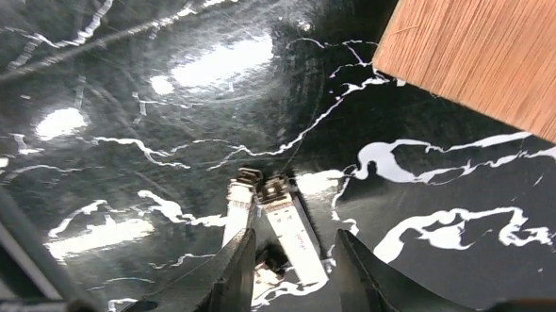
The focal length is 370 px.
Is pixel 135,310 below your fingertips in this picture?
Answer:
Yes.
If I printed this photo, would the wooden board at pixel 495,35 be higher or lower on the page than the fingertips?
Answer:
In the photo, the wooden board at pixel 495,35 appears higher than the fingertips.
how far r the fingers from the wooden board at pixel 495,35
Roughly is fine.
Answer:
About 10 centimetres straight-line.
